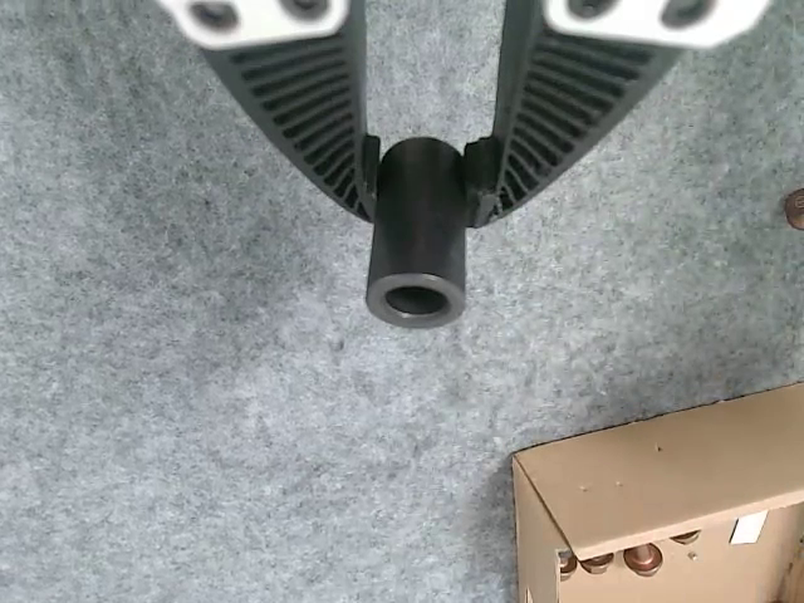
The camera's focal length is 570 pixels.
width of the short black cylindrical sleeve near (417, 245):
0.7 in
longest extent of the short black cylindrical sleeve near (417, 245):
1.7 in
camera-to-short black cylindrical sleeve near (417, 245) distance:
4.4 in
